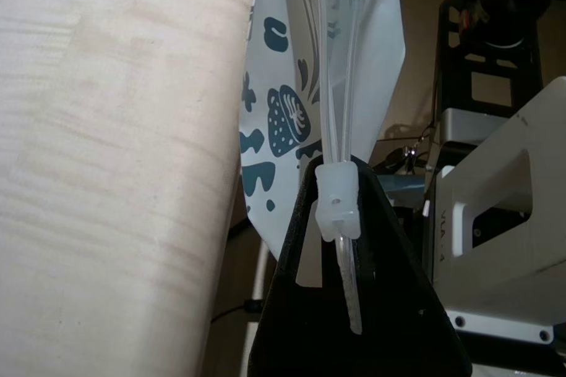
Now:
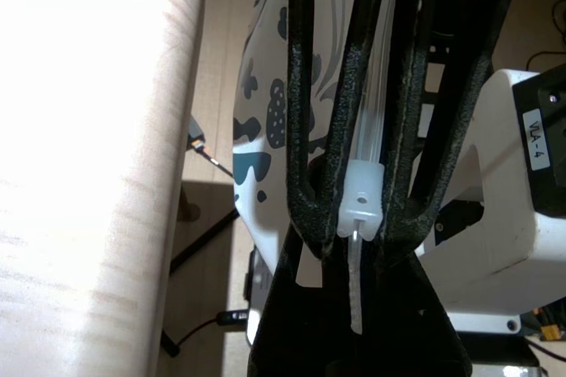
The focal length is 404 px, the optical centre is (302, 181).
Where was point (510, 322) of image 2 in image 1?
[543, 332]
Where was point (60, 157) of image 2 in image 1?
[146, 123]
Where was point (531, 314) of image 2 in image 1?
[565, 327]
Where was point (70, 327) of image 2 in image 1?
[148, 275]
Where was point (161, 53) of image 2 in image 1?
[238, 38]
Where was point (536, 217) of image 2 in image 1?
out of view
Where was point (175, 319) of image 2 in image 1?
hidden
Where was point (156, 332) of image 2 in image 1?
[216, 292]
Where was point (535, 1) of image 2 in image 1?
out of view
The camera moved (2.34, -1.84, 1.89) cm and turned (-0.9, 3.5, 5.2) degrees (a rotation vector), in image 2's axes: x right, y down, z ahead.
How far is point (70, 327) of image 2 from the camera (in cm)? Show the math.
Match in image 1: (148, 275)
Lens distortion: small
Without the rotation = (148, 275) rotated by (0.9, -3.5, -5.2) degrees = (129, 286)
Parallax in x = 129 - 70 = 59 px
Pixels from centre = 129 - 302 = -173 px
Depth = (focal length * move right - pixels from centre * move ahead) / parallax = (404 * 2.34 - (-173) * 1.89) / 59 = (945.36 - (-326.97)) / 59 = 1272.33 / 59 = 21.6 cm
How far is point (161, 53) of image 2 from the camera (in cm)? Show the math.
Match in image 1: (238, 38)
Lens distortion: small
Without the rotation = (238, 38) rotated by (0.9, -3.5, -5.2) degrees = (199, 37)
Parallax in x = 199 - 161 = 38 px
Pixels from centre = 199 - 302 = -103 px
Depth = (focal length * move right - pixels from centre * move ahead) / parallax = (404 * 2.34 - (-103) * 1.89) / 38 = (945.36 - (-194.67)) / 38 = 1140.03 / 38 = 30.0 cm
